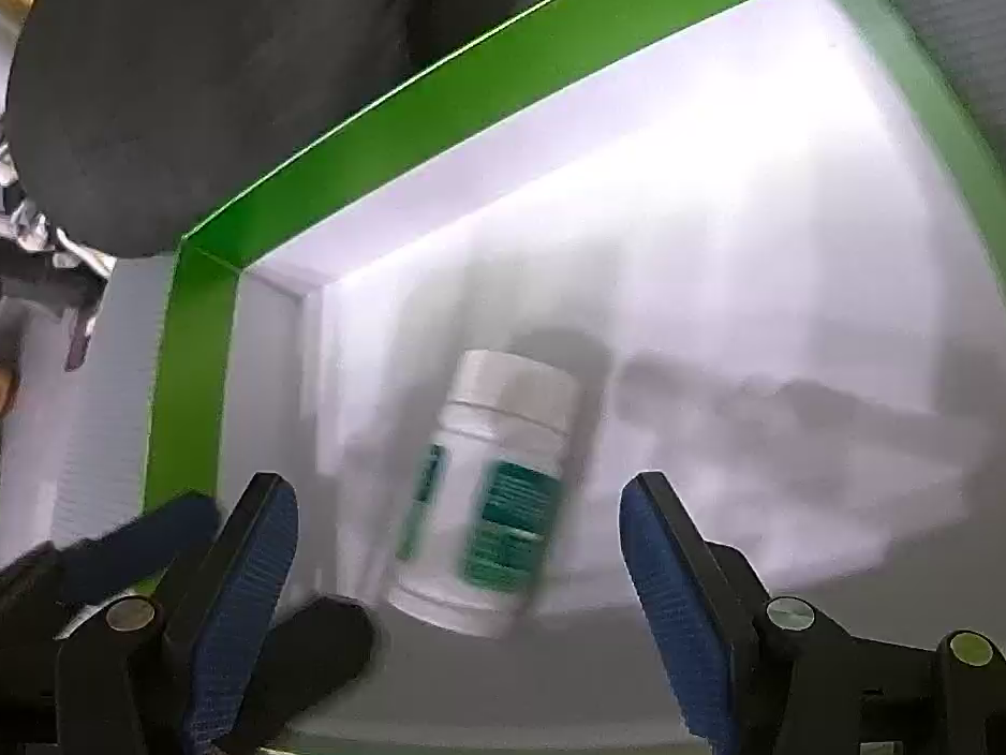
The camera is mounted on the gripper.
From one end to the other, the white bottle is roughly 8 centimetres.
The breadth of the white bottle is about 4 centimetres.
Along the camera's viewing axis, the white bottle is 17 centimetres out.
